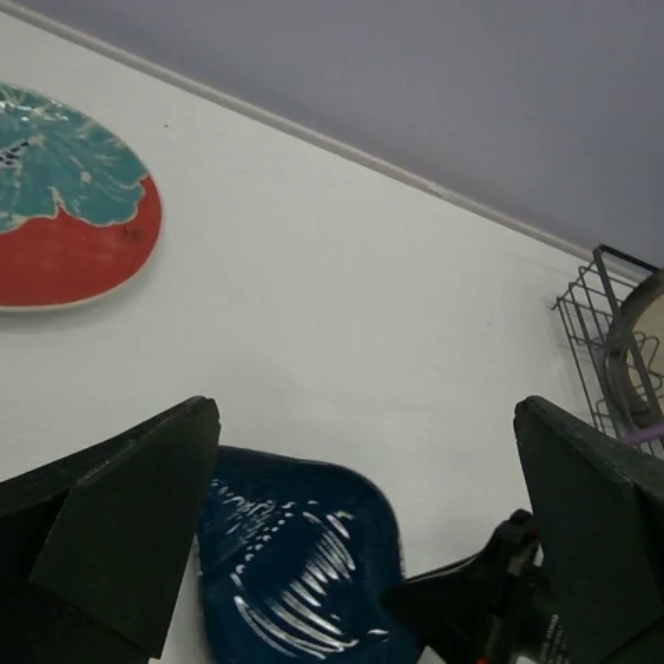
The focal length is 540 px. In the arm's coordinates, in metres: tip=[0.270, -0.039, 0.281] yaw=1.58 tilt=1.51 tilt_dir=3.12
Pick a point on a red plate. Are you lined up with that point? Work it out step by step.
Red plate: pixel (24, 192)
Going straight down, the gripper lands at: (157, 577)
Error right in the picture ≈ -0.163 m
Error up in the picture ≈ 0.257 m
Picture right, in the arm's axes = (cos(yaw), sin(yaw)) = (cos(1.58), sin(1.58)) = (-0.009, 1.000)
Picture up, in the arm's axes = (-sin(yaw), cos(yaw)) = (-1.000, -0.009)
Move = error right × picture right + error up × picture up = -0.163 × (-0.009, 1.000) + 0.257 × (-1.000, -0.009) = (-0.256, -0.165) m
Goal = tip + move = (0.270, -0.039) + (-0.256, -0.165) = (0.014, -0.204) m
Distance to move = √((-0.256)² + (-0.165)²) = 0.305 m
Lined up (within 0.02 m)? 0.305 ≥ 0.02, so no
